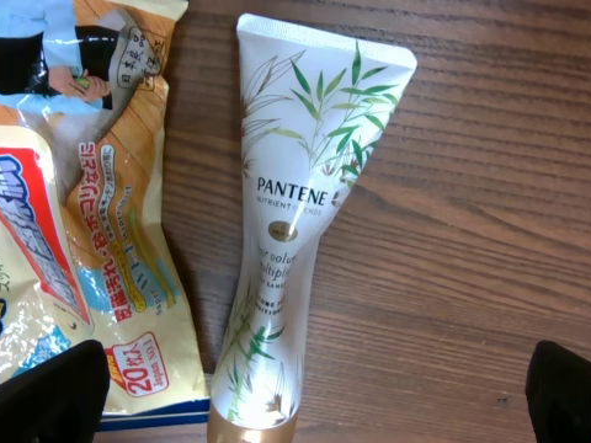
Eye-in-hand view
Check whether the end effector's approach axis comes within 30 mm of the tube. No.
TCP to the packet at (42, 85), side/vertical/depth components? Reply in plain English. My fingers reach the packet at (42, 85) once I move 93 mm to the left, 54 mm up and 75 mm forward.
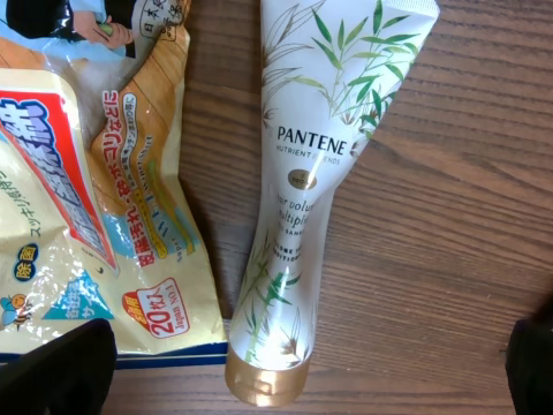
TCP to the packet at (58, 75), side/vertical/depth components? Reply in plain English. My fingers reach the packet at (58, 75) once I move 87 mm to the left, 56 mm up and 69 mm forward.
